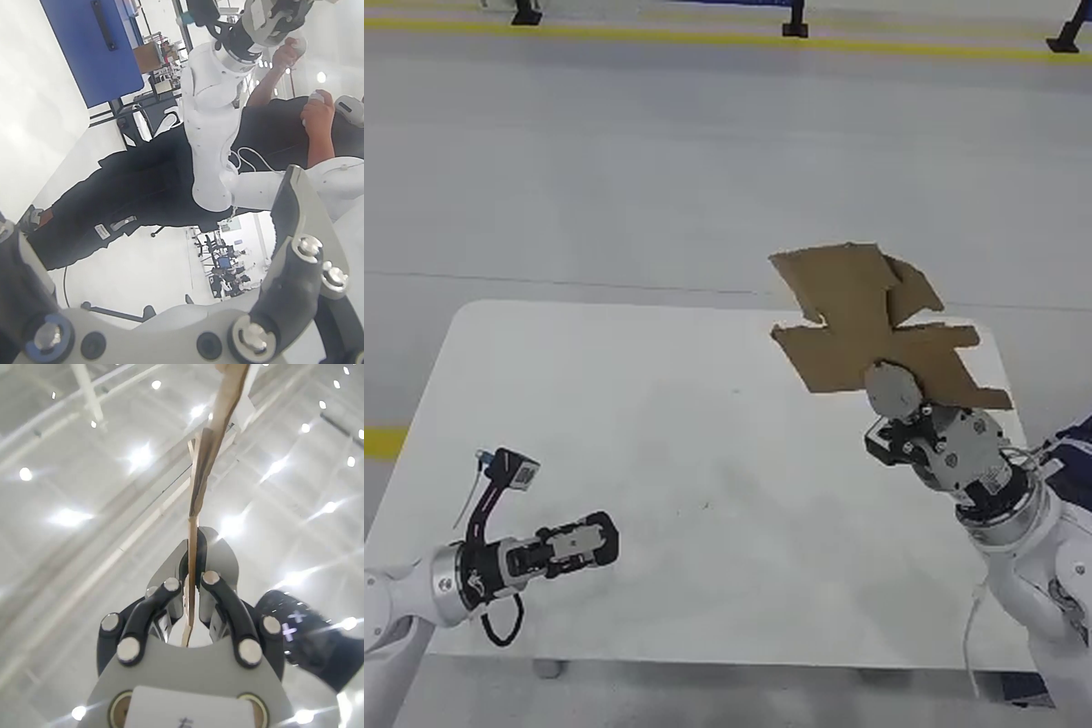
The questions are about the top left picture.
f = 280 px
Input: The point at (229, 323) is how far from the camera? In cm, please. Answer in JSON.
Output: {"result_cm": 7}
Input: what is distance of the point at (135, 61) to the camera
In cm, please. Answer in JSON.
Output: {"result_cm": 78}
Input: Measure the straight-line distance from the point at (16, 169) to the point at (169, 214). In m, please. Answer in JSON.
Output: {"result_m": 0.53}
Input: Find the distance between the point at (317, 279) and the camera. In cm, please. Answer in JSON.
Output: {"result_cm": 8}
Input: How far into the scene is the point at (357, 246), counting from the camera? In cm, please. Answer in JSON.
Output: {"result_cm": 40}
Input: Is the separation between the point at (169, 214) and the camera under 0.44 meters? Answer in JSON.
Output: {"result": false}
